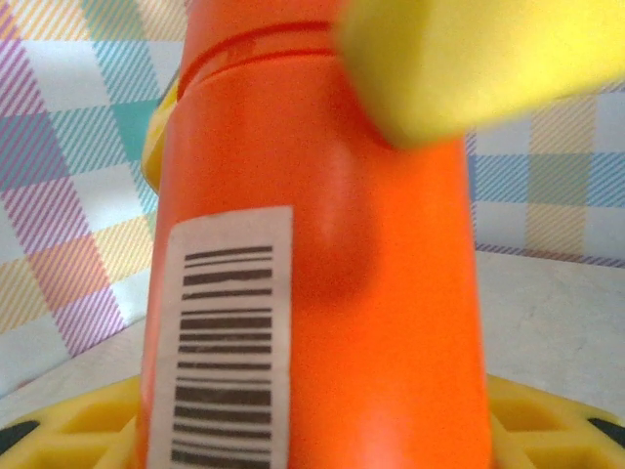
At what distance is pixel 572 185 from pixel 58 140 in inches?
31.24

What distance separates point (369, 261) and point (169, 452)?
0.129 feet

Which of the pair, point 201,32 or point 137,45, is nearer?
point 201,32

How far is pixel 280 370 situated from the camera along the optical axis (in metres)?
0.046

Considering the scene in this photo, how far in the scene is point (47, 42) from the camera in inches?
20.02

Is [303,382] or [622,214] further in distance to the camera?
[622,214]

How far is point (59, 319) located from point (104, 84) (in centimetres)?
35.2

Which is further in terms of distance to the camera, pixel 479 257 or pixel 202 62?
pixel 479 257

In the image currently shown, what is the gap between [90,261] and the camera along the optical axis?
1.880 feet

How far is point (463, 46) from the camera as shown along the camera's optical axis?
36 mm

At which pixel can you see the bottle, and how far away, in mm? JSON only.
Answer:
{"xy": [322, 293], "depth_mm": 47}

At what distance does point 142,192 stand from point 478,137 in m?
0.597

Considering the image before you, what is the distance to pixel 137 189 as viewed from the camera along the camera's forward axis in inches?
24.46

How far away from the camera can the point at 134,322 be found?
63.3 centimetres

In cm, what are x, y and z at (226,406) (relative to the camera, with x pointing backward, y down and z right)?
(-4.7, 2.1, -1.0)

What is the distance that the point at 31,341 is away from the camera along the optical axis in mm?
523

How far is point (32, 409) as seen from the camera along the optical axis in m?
0.465

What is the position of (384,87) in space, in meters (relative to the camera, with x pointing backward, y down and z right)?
(-0.039, -0.015, 0.008)
